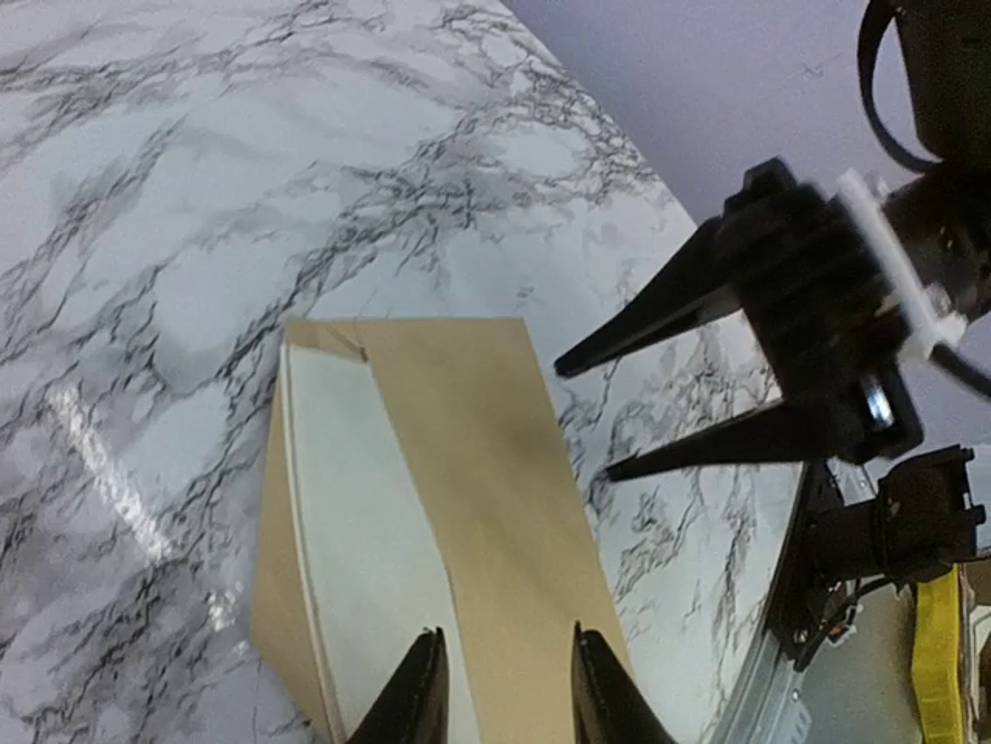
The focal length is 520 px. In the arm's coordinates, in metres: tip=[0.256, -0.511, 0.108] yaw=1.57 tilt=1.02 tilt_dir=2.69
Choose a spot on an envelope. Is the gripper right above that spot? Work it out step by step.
Envelope: at (435, 406)
Where the gripper would land: (351, 632)
Offset right in the picture ≈ 0.031 m
Offset up in the picture ≈ 0.094 m
Picture right, in the arm's axes = (cos(yaw), sin(yaw)) = (cos(1.57), sin(1.57)) = (0.001, 1.000)
Picture up, in the arm's axes = (-sin(yaw), cos(yaw)) = (-1.000, 0.001)
Move = offset right × picture right + offset up × picture up = 0.031 × (0.001, 1.000) + 0.094 × (-1.000, 0.001) = (-0.094, 0.031) m
Target = tip + move = (0.256, -0.511) + (-0.094, 0.031) = (0.162, -0.480) m
Distance to move = √((-0.094)² + 0.031²) = 0.099 m
Lined up (within 0.02 m)? 0.099 ≥ 0.02, so no
